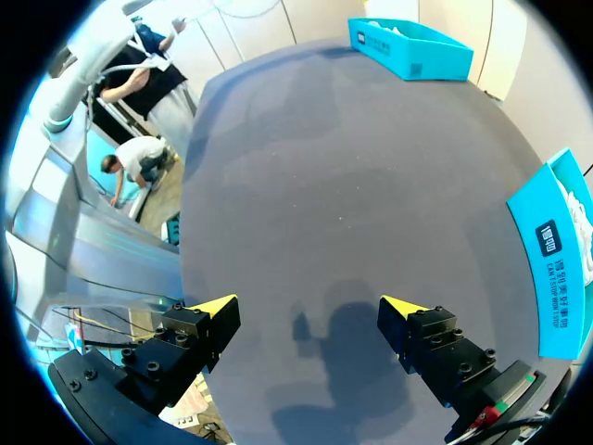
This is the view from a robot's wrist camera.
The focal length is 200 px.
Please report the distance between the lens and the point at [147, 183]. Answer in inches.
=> 63.8 in, roughly.
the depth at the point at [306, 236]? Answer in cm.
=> 28.9 cm from the camera.
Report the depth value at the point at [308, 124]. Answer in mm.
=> Estimated at 371 mm.
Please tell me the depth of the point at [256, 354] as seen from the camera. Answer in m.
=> It's about 0.243 m away.
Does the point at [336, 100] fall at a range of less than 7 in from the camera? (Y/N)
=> N
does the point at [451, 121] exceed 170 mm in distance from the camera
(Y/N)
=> Y
